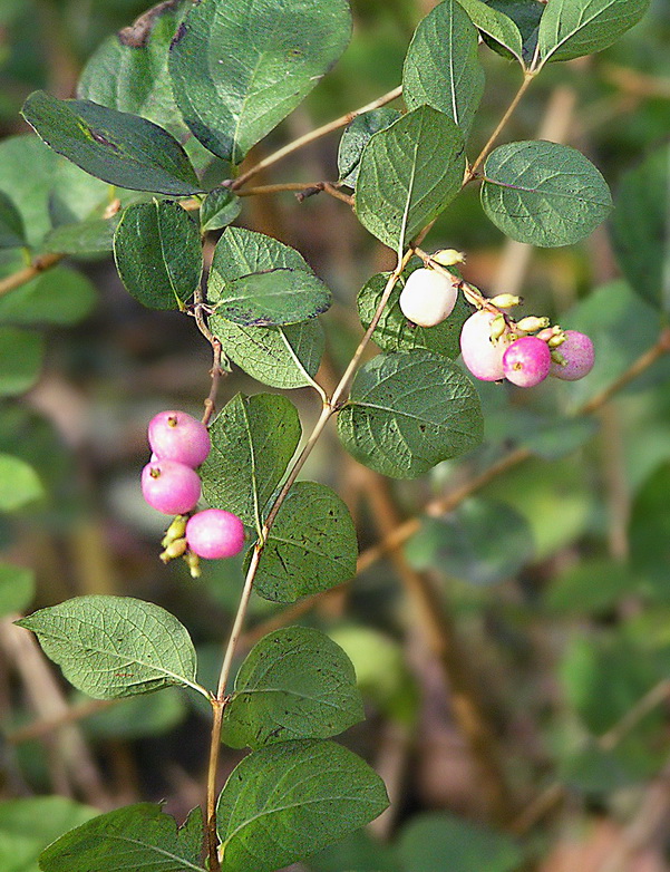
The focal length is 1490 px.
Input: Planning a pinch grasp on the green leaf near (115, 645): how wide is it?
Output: 1.7 cm.
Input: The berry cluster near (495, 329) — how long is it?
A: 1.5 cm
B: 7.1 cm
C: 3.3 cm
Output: C: 3.3 cm
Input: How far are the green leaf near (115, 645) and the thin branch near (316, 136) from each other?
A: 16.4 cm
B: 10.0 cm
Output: B: 10.0 cm
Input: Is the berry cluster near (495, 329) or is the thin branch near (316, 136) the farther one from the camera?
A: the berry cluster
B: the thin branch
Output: B: the thin branch
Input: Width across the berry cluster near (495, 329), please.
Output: 1.4 cm.
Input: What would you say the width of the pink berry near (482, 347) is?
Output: 0.8 cm.
